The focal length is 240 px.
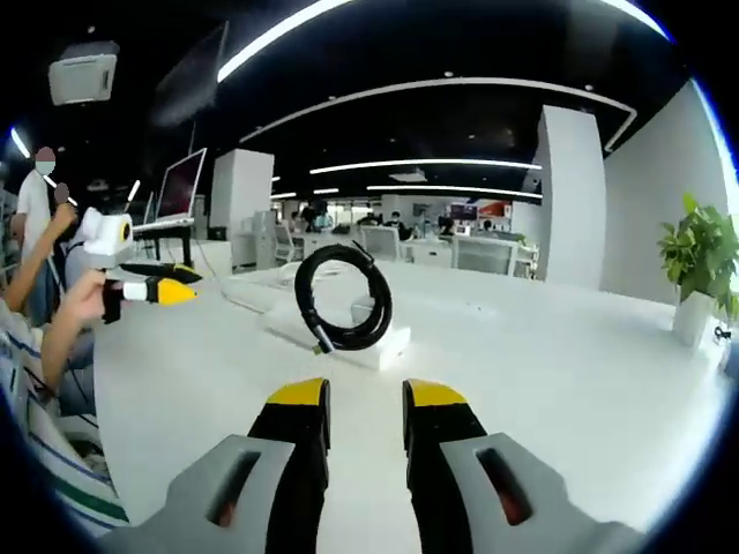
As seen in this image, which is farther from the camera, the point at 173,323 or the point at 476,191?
the point at 476,191

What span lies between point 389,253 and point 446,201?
2.63 metres

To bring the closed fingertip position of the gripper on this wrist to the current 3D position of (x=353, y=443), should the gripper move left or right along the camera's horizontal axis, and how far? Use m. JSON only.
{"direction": "left", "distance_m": 0.022}

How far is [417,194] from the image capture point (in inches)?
189.19

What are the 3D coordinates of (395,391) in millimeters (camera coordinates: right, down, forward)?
(27, 120, 224)

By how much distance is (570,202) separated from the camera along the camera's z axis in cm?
182.6

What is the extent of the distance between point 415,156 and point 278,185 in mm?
3321

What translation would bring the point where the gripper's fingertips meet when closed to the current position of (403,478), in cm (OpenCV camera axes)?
(1.3, 8.4, -0.7)

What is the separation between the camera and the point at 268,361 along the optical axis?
0.26 meters

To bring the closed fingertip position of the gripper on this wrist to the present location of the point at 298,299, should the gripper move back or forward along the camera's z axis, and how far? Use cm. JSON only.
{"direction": "forward", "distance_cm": 7.5}

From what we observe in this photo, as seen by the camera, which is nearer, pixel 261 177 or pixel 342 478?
pixel 342 478

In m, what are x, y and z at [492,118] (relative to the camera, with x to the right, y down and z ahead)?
(1.746, -2.180, 2.597)

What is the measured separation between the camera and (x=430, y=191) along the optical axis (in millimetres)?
4740

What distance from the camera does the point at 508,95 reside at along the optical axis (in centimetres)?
194.2

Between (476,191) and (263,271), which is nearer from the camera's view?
(263,271)

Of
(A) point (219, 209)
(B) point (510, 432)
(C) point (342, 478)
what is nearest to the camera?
(C) point (342, 478)

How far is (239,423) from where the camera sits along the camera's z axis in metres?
0.16

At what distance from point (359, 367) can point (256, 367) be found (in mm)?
120

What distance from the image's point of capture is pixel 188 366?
0.21 metres

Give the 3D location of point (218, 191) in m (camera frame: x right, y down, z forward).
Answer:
(-3.162, -1.737, 4.254)

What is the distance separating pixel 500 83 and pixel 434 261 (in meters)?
2.18

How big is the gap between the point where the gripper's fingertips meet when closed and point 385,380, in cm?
13.1

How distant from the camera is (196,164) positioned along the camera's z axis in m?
0.62

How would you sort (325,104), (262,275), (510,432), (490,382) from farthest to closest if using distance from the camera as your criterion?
(325,104) > (262,275) > (490,382) > (510,432)

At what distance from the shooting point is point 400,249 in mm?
2531

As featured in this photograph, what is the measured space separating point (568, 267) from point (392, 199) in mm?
3629

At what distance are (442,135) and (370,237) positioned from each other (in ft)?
8.09
